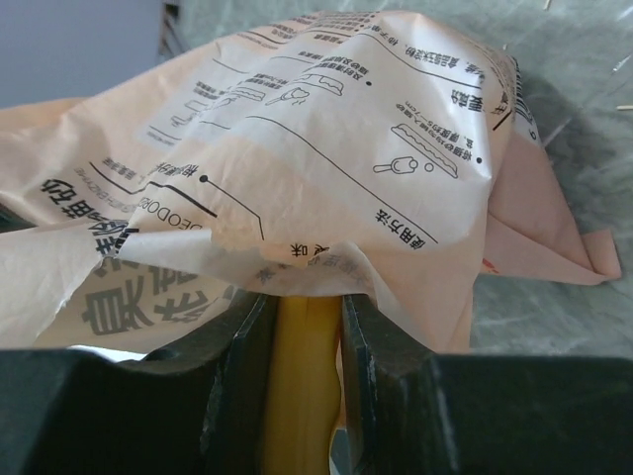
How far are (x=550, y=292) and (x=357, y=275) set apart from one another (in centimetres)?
12.6

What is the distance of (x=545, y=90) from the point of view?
0.578ft

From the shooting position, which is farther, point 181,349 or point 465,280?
point 465,280

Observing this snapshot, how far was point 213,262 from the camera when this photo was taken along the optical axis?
4.11 inches

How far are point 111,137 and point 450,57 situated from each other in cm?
14.8

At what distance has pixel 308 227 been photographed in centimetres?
11.1

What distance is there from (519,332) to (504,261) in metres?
0.07

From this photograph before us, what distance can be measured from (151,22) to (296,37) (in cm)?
51.4

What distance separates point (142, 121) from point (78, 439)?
0.579ft

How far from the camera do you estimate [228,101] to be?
0.14 meters

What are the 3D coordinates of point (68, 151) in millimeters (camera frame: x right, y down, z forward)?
(-109, -36, 164)

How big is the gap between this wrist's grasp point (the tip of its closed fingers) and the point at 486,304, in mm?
117

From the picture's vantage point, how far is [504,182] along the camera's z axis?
0.473 ft

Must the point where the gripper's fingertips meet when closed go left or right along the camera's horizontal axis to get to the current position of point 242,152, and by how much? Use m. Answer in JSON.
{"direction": "left", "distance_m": 0.018}

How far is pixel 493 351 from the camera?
0.21 meters

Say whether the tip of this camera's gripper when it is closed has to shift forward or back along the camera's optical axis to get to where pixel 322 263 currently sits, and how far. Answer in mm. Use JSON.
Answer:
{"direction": "back", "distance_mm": 39}

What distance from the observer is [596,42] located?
0.16 m

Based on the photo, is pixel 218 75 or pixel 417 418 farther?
pixel 218 75

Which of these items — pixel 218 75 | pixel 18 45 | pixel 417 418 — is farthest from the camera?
pixel 18 45

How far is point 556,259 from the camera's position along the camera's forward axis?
15.8 cm

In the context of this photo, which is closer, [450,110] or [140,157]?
[450,110]

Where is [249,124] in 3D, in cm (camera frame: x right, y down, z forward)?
(-2.3, -3.4, 11.9)

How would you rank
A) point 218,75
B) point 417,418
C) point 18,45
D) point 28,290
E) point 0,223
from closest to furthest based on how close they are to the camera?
1. point 417,418
2. point 28,290
3. point 0,223
4. point 218,75
5. point 18,45

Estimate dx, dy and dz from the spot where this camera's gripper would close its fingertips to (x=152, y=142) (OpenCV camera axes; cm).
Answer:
(-7.1, -6.0, 2.4)

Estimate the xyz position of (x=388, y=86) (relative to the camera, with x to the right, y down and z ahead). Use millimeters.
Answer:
(21, -50, 130)

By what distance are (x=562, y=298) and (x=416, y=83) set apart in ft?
0.41

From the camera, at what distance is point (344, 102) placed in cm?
12.3
